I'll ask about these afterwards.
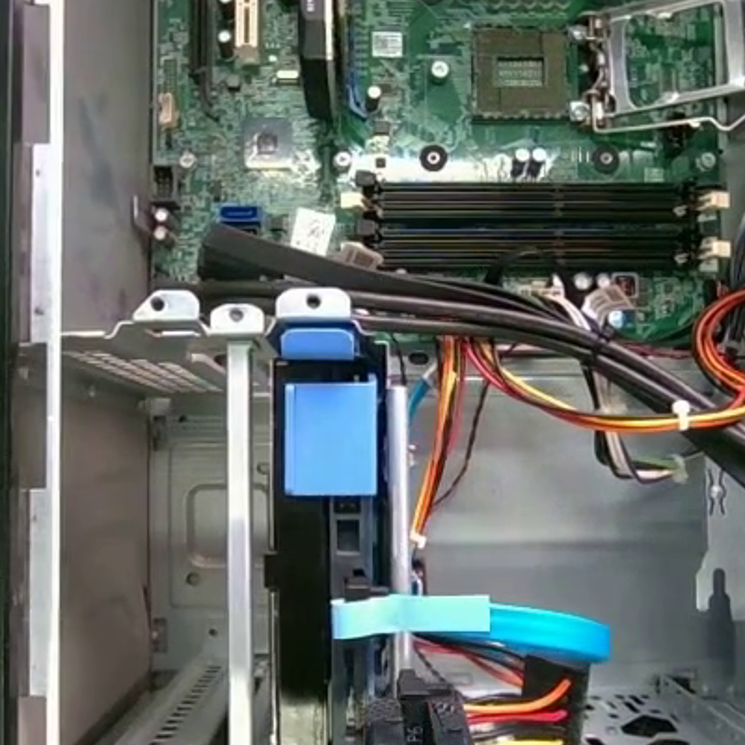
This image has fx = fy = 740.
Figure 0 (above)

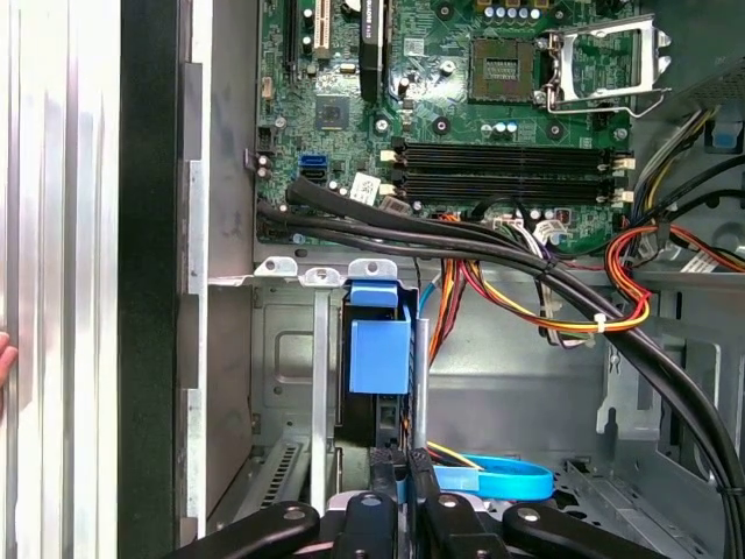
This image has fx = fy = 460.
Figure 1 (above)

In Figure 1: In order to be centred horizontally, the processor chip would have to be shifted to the left.
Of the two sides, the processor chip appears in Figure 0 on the right.
